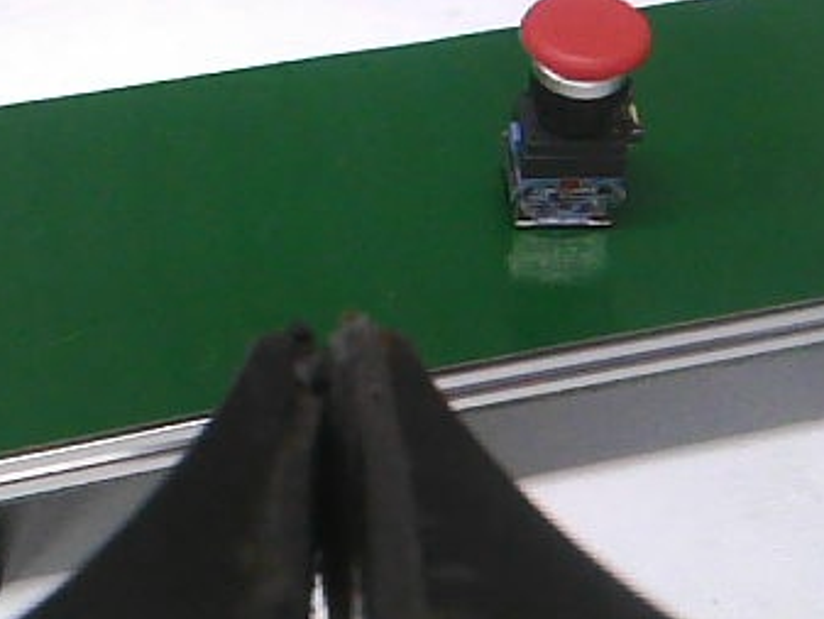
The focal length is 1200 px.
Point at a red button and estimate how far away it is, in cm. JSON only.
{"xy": [580, 33], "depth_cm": 35.2}
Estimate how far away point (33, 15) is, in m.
0.58
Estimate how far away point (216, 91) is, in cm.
44.3
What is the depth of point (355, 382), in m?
0.10
